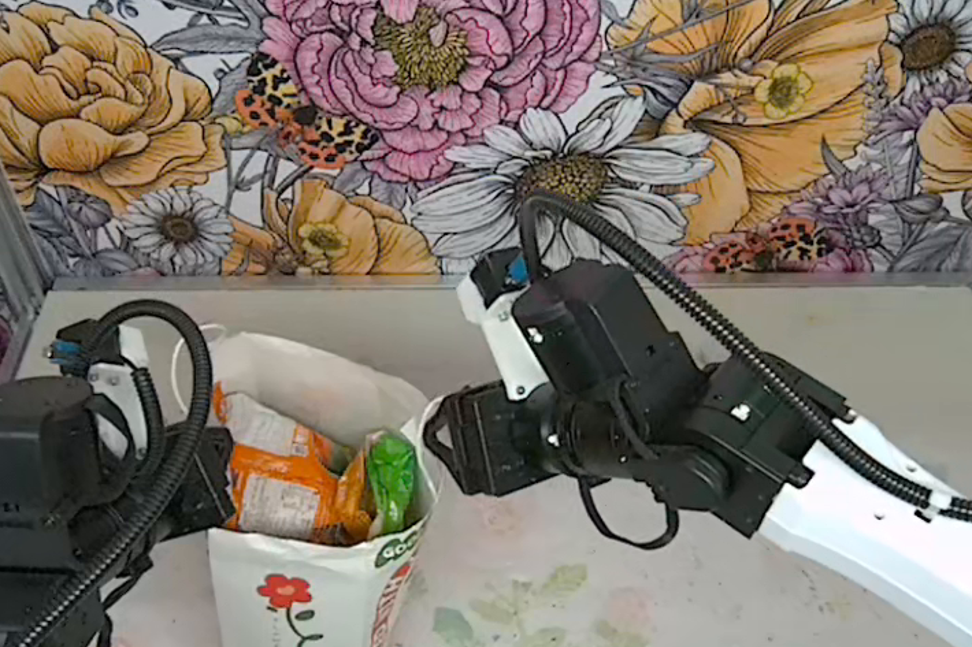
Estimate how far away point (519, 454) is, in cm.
64.6
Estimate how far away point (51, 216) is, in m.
1.185
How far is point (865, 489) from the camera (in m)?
0.484
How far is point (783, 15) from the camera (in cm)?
101.6
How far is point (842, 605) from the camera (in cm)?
97.0
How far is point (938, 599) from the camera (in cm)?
47.7
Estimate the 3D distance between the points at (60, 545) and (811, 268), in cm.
100.0
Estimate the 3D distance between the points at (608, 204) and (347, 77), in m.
0.330
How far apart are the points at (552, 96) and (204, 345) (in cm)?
63.2
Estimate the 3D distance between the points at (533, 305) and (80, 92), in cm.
72.1
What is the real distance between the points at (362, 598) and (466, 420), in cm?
18.4
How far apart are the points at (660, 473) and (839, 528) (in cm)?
8.8
